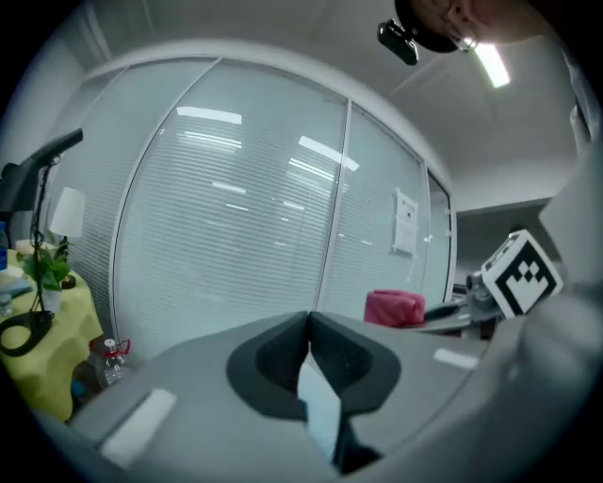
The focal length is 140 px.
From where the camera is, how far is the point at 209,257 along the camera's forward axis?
1.978ft

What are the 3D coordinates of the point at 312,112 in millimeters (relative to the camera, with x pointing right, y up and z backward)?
(60, 904, -804)

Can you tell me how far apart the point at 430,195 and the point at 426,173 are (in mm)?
285

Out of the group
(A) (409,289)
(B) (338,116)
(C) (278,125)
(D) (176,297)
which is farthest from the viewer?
(A) (409,289)

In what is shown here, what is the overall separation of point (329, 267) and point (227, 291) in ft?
1.85

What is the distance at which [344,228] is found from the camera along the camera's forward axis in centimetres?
86.3

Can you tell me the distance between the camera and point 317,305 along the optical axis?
2.581ft

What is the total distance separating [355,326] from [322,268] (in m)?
0.74

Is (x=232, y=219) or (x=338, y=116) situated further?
(x=338, y=116)

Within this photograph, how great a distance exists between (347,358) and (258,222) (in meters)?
0.69

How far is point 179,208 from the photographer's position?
1.805 feet

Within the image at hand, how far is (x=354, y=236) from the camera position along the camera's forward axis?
89.1cm

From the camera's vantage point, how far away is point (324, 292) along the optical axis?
803mm

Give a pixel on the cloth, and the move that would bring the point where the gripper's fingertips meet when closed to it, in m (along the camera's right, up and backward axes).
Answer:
(394, 306), offset (0.101, -0.026, -0.036)

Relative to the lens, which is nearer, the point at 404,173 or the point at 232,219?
the point at 232,219

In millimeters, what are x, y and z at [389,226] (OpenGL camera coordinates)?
(674, 108, -1017)

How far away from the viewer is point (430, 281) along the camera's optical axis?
52.14 inches

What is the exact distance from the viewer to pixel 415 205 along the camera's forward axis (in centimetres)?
116.7
